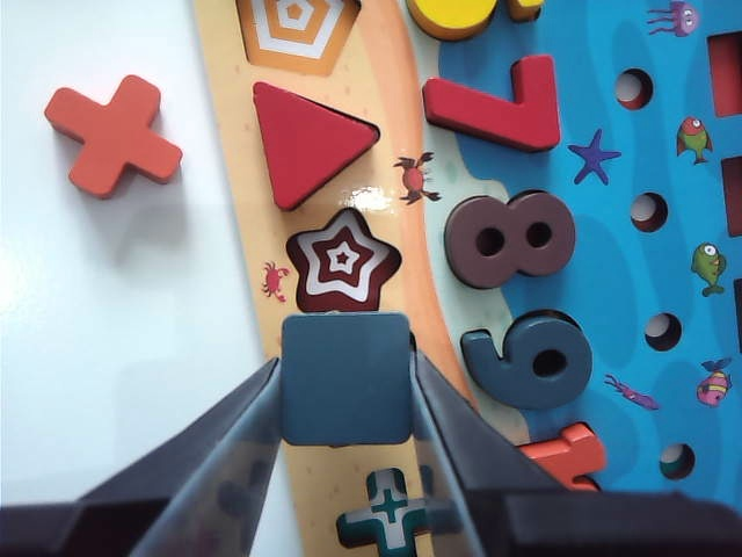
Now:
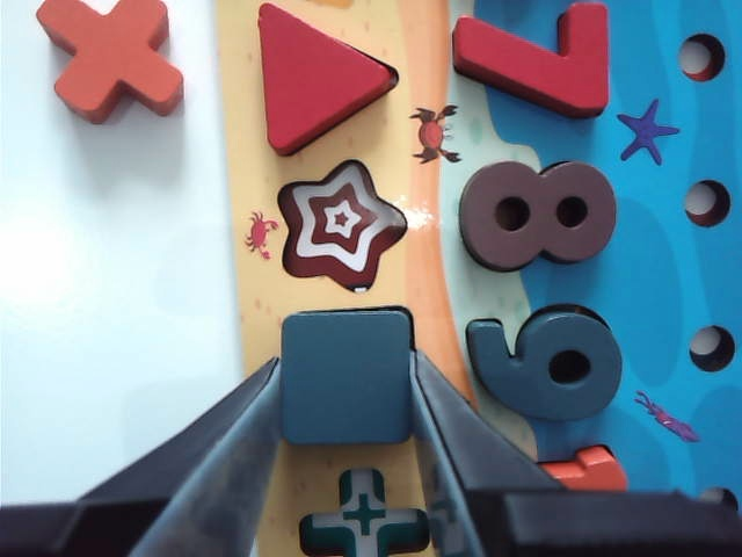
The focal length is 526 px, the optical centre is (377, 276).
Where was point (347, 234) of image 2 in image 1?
[349, 271]
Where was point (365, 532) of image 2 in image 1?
[392, 520]
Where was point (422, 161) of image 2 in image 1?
[408, 203]
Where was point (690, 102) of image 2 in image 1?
[627, 128]
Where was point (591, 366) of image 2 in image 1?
[567, 360]
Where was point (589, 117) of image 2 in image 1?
[545, 151]
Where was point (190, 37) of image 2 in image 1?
[190, 112]
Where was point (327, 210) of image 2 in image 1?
[329, 252]
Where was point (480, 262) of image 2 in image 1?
[466, 283]
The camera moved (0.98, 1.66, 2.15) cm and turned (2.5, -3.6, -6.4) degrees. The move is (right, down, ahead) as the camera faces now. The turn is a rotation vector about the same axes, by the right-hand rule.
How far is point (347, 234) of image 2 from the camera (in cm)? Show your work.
Match in image 1: (349, 271)
Lens distortion: small
Without the rotation = (349, 271) rotated by (-2.5, 3.6, 6.4) degrees = (381, 293)
Shift in y = 293 − 234 = 59 px
Pixels from centre = 293 − 276 = 17 px
Depth = (focal length × move down − pixels from centre × move ahead) ÷ shift = (526 × 1.66 − 17 × 2.15) ÷ 59 = (873.16 − 36.55) ÷ 59 = 836.61 ÷ 59 = 14.2 cm
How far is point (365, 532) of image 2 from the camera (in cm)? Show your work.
Match in image 1: (392, 520)
Lens distortion: small
Without the rotation = (392, 520) rotated by (-2.5, 3.6, 6.4) degrees = (396, 551)
Shift in x = 396 − 365 = 31 px
Pixels from centre = 396 − 377 = 19 px
Depth = (focal length × move right − pixels from centre × move ahead) ÷ shift = (526 × 0.98 − 19 × 2.15) ÷ 31 = (515.48 − 40.85) ÷ 31 = 474.63 ÷ 31 = 15.3 cm
